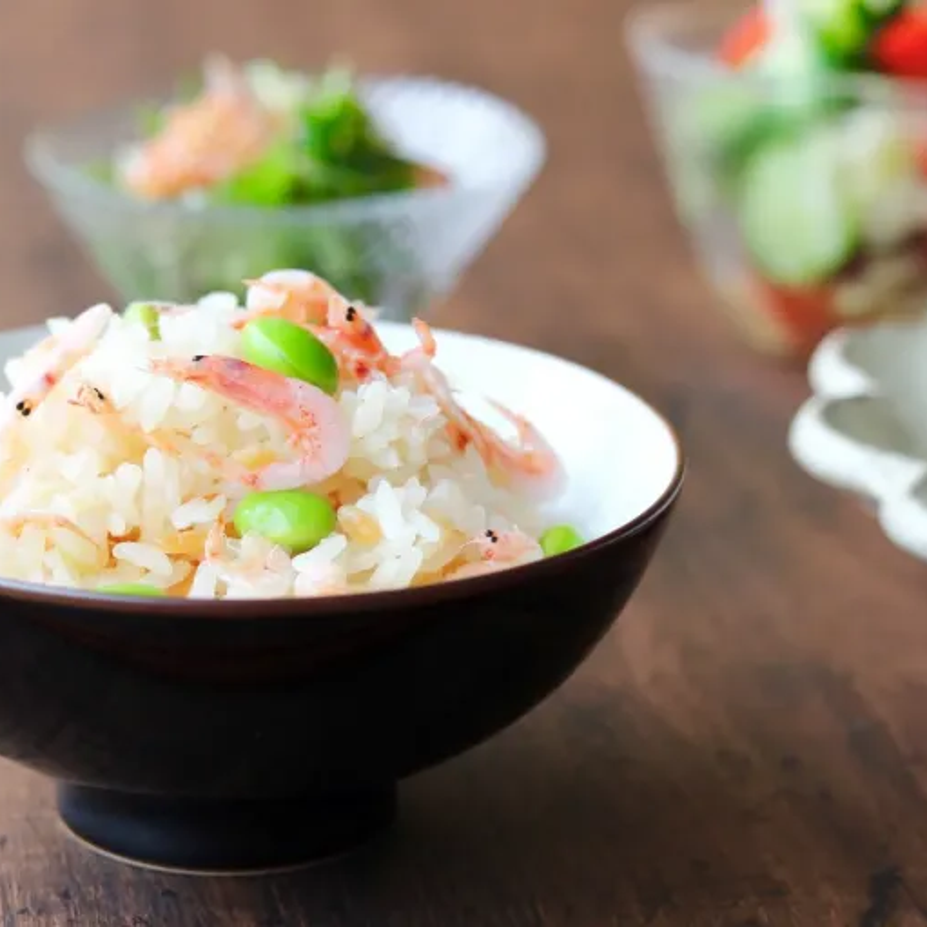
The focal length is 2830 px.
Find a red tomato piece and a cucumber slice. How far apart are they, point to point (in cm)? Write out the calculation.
Red tomato piece: pixel (799, 311), depth: about 59.4 cm
Cucumber slice: pixel (797, 209), depth: about 58.5 cm
Offset in the image plane: about 2.1 cm
Depth offset = 59.4 - 58.5 = 0.9 cm
Distance = sqrt(offset in the image plane^2 + depth offset^2) = sqrt(2.1^2 + 0.9^2) = 2.3 cm
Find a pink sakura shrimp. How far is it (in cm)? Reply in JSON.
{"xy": [11, 421], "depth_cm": 38.6}
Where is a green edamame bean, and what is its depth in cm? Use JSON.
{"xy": [285, 517], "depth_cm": 37.0}
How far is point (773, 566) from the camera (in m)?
0.48
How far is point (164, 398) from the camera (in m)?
0.38
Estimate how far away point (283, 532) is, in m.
0.37
